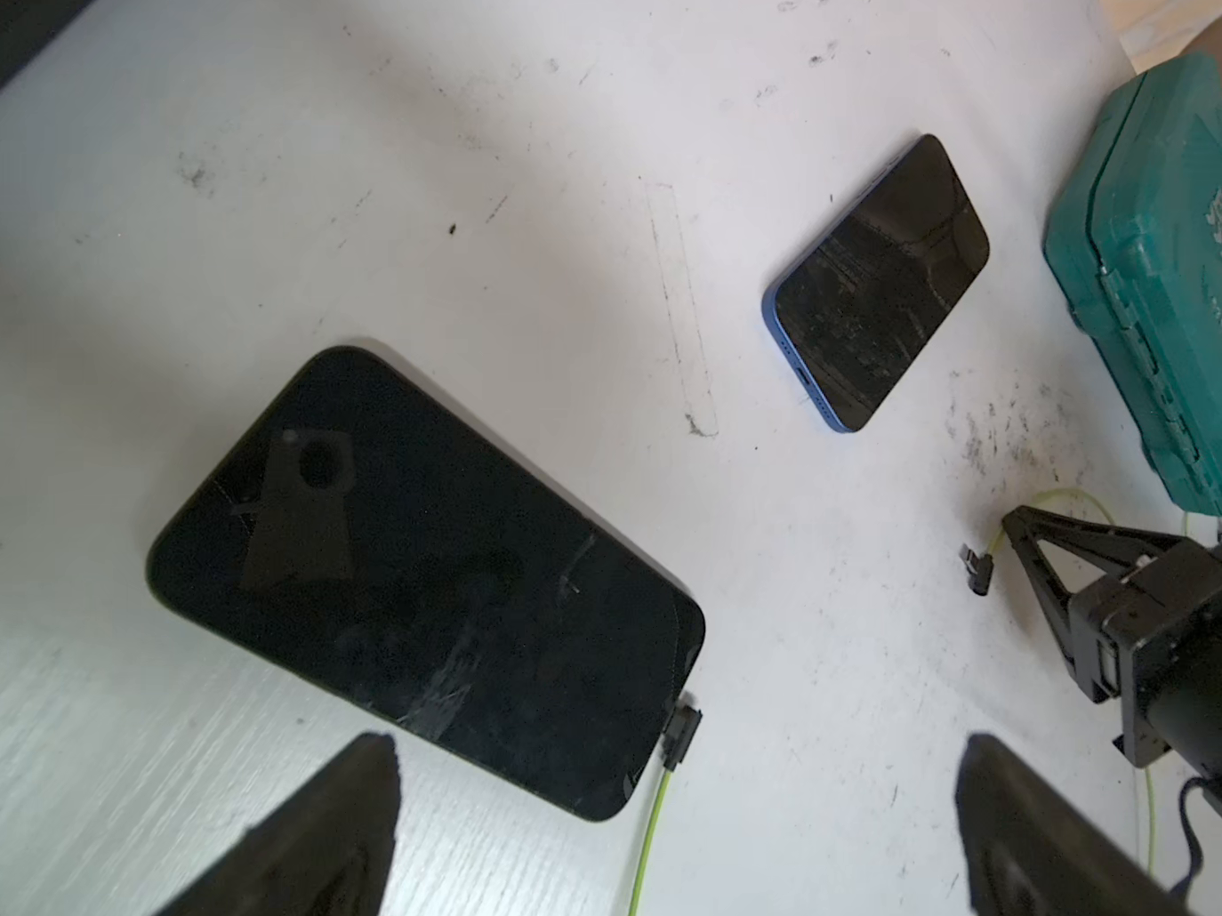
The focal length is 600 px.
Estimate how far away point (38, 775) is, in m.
0.128
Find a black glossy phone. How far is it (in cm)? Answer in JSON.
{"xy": [364, 548], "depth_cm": 15.8}
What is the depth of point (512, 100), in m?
0.194
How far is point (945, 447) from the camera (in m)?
0.300
